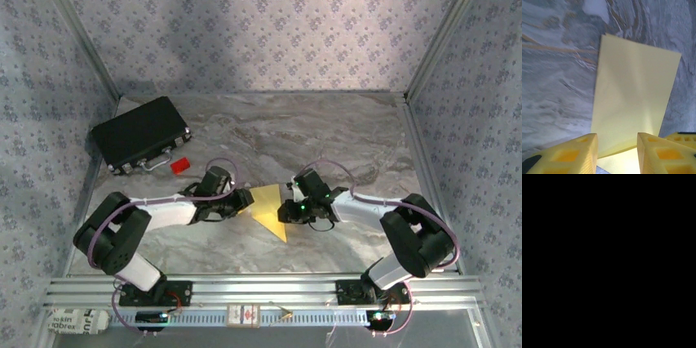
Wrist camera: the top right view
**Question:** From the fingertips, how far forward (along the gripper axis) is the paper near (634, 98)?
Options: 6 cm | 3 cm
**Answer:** 6 cm

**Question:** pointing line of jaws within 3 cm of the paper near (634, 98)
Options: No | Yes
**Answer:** Yes

